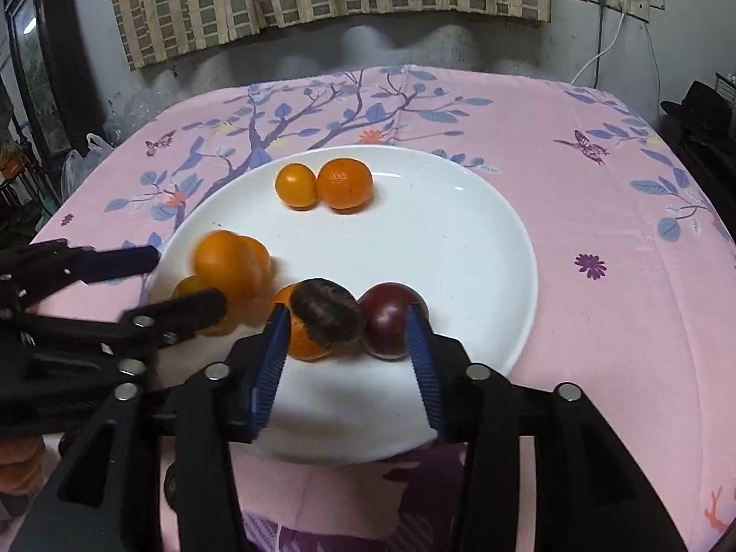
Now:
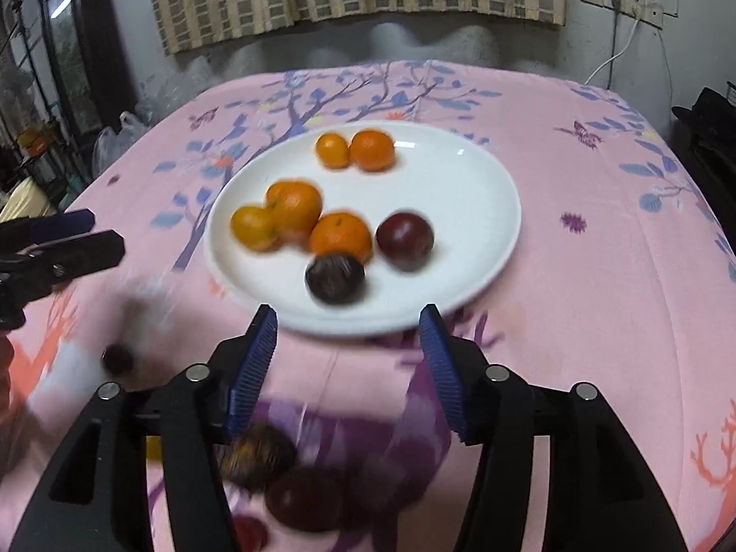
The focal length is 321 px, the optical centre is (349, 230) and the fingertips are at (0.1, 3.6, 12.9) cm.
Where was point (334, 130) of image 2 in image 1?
[299, 159]
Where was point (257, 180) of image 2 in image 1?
[211, 225]
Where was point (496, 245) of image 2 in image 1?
[511, 312]
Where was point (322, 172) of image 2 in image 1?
[285, 213]
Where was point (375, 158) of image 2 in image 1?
[349, 193]
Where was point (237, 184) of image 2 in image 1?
[188, 230]
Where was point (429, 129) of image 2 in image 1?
[413, 152]
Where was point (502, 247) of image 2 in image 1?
[520, 318]
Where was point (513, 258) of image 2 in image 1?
[533, 329]
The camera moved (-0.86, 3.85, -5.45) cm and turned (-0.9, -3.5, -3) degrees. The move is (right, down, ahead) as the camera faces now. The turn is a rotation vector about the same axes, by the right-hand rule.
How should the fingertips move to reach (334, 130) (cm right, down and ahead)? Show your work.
Same point in image 1: (299, 159)
Lens distortion: too large to triangulate
Estimated depth ~ 34.5 cm
Right of the camera ~ -1.6 cm
Down from the camera ~ -11.2 cm
From the fingertips = (right, down, depth) - fingertips = (-1.6, -11.2, 34.5) - (0.1, 3.6, 12.9) = (-1.7, -14.8, 21.6) cm
Between the fingers? no
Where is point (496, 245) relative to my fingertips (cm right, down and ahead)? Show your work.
Same point in image 1: (511, 312)
Lens distortion: too large to triangulate
Estimated depth ~ 20.1 cm
Right of the camera ~ 10.0 cm
Down from the camera ~ 1.0 cm
From the fingertips = (right, down, depth) - fingertips = (10.0, 1.0, 20.1) - (0.1, 3.6, 12.9) = (9.9, -2.6, 7.2) cm
Between the fingers? no
